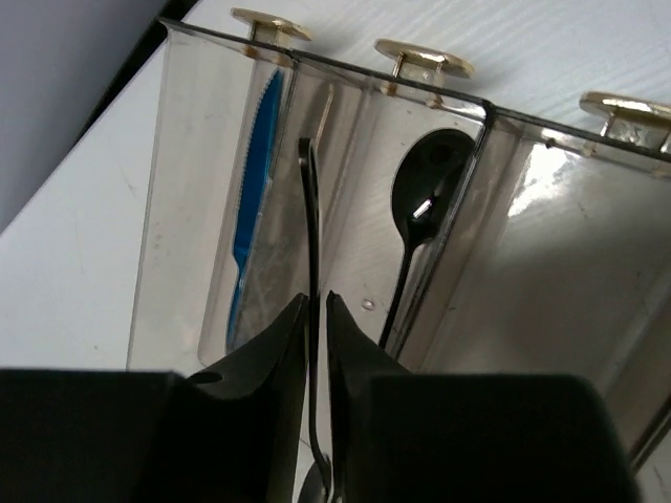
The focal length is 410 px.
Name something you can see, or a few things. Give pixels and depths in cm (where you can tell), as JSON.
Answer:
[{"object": "blue knife", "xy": [252, 199], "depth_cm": 25.6}, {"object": "small black spoon", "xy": [308, 210]}, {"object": "containers", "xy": [188, 157], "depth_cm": 24.2}]

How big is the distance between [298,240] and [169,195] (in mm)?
79

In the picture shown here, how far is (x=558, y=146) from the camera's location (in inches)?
6.66

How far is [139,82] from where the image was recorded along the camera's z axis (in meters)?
0.300

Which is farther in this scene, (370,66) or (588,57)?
(370,66)

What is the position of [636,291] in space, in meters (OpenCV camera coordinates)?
(0.120, 0.014, 0.162)

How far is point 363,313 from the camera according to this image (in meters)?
0.233

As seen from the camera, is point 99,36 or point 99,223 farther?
point 99,223

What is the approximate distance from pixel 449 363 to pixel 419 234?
0.230ft

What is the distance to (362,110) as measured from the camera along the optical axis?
212 mm

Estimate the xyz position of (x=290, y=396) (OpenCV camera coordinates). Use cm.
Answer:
(-1.1, 3.5, 10.3)

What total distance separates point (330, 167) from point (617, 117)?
13.5 centimetres

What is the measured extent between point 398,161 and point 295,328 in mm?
124

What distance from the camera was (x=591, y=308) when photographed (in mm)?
172

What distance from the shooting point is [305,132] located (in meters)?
0.229

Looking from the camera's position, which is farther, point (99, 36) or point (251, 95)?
point (99, 36)

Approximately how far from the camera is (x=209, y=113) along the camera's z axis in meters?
0.248

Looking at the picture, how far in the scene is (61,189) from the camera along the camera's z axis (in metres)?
0.383
